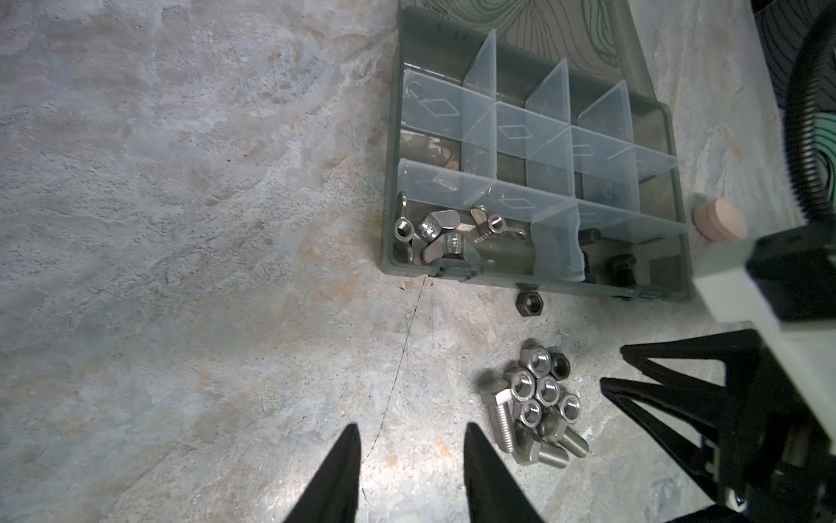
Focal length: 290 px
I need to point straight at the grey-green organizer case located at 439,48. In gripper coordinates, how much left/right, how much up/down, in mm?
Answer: The gripper should go 28 millimetres to the right and 134 millimetres up.
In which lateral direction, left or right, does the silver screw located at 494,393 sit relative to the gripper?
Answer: The silver screw located at 494,393? right.
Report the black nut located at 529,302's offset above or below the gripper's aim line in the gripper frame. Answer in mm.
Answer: The up/down move of the end effector in its own frame that lines it up with the black nut located at 529,302 is 62 millimetres down.
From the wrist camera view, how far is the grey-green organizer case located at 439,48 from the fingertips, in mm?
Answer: roughly 286 millimetres
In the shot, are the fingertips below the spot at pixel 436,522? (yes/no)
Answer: No.
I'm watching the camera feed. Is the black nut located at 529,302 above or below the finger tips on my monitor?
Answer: In the frame, the black nut located at 529,302 is above the finger tips.
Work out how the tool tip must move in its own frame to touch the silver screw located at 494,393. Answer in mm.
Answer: The TCP reaches the silver screw located at 494,393 after a tool-frame translation of 66 millimetres to the right, 95 millimetres down and 101 millimetres forward.
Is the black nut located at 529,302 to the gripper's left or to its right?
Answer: From what I can see, right.
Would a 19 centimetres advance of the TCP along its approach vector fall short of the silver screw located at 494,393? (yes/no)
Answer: no
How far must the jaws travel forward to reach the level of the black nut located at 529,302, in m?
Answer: About 0.169 metres along the axis.
